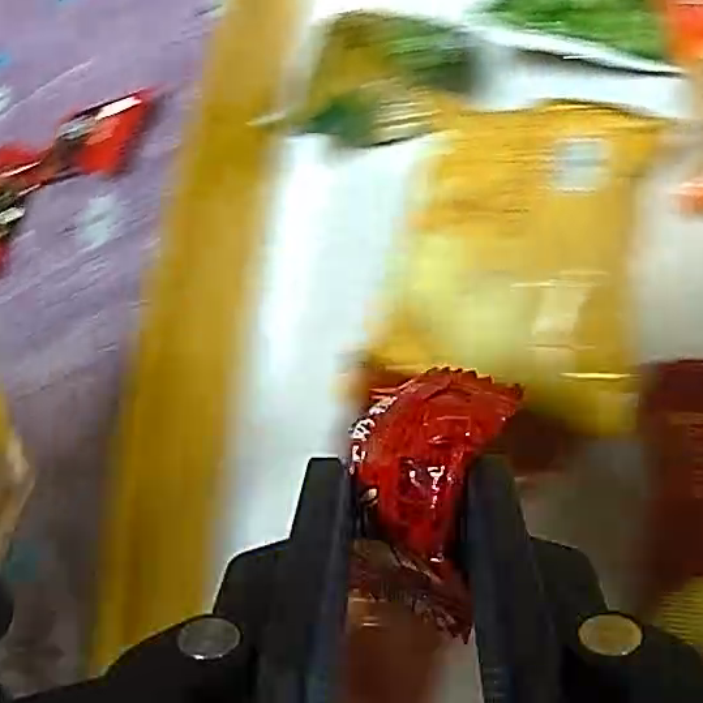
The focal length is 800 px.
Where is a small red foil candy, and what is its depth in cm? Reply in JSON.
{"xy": [421, 431], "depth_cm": 11.8}
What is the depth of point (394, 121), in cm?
22.6
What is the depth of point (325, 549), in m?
0.095
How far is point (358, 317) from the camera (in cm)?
21.5
